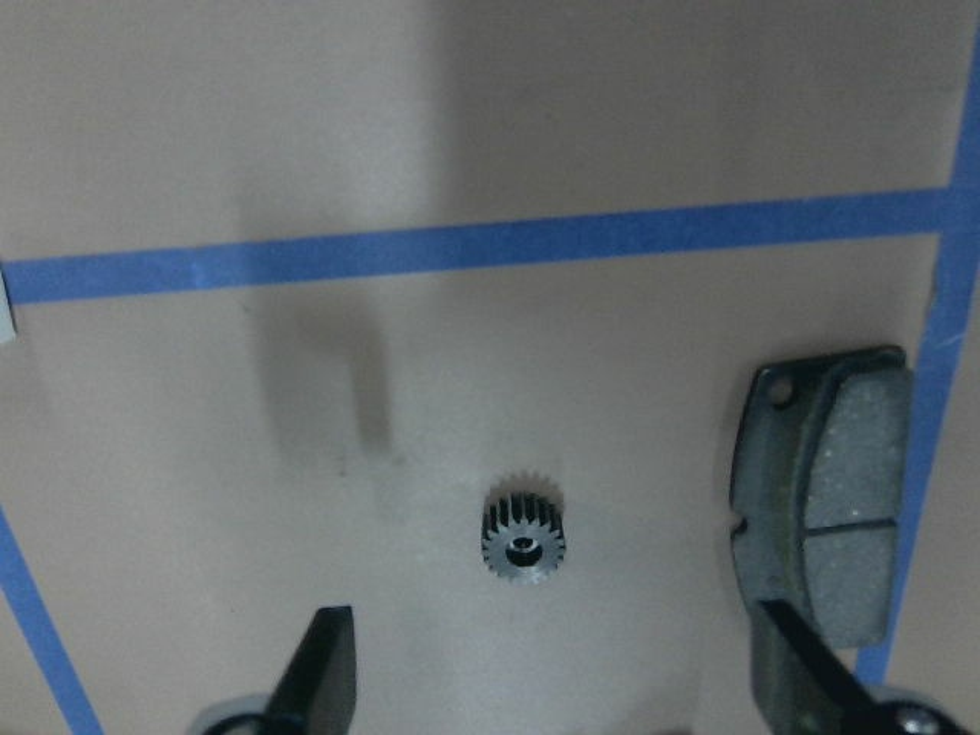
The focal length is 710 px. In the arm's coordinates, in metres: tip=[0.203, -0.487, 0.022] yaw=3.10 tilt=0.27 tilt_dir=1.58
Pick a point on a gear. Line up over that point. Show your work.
Gear: pixel (521, 533)
Spot straight below the gripper: (541, 561)
Error right in the image: about -0.005 m
Error up in the image: about 0.008 m
Image right, in the arm's axes = (cos(yaw), sin(yaw)) = (cos(3.10), sin(3.10)) = (-0.999, 0.042)
Image up, in the arm's axes = (-sin(yaw), cos(yaw)) = (-0.042, -0.999)
Move = error right * image right + error up * image up = -0.005 * (-0.999, 0.042) + 0.008 * (-0.042, -0.999) = (0.005, -0.008) m
Goal = tip + move = (0.203, -0.487) + (0.005, -0.008) = (0.208, -0.495) m
Distance to move = sqrt(0.005^2 + (-0.008)^2) = 0.009 m
Lined up already (within 0.02 m)? 0.009 < 0.02, so yes
